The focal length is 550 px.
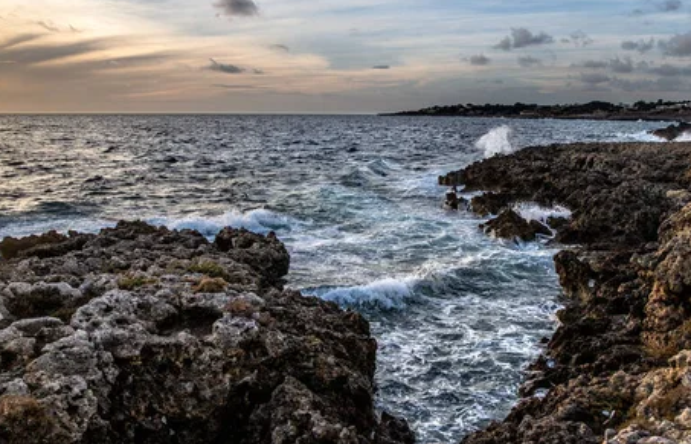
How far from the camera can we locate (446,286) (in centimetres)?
2061

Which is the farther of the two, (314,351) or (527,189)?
(527,189)

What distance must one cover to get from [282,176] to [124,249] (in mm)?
36410

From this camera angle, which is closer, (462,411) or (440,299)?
(462,411)

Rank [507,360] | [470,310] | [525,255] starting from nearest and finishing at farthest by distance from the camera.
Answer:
[507,360] → [470,310] → [525,255]

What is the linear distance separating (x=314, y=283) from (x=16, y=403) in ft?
44.8

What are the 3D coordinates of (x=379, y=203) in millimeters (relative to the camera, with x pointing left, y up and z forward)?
(-2429, 1317, 39560)

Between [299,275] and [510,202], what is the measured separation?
707 inches

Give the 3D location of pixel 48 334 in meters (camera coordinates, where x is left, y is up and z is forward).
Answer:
(5.15, -1.95, 10.06)

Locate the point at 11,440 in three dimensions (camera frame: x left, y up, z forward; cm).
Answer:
(416, -272, 732)

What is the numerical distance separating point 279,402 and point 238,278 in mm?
6308

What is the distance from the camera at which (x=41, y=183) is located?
4570cm

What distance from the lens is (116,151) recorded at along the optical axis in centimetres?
7902

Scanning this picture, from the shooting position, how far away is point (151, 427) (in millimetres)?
8842

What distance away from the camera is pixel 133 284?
12610mm

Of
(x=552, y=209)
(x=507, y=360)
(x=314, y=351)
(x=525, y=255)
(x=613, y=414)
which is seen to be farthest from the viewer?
(x=552, y=209)

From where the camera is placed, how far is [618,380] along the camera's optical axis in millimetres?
9917

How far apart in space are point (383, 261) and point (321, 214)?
39.2ft

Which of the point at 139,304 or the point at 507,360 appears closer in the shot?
the point at 139,304

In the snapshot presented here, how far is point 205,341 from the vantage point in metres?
10.2

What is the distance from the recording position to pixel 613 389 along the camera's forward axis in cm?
960

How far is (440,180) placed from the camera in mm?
48499

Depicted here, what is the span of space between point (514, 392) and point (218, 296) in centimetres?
705
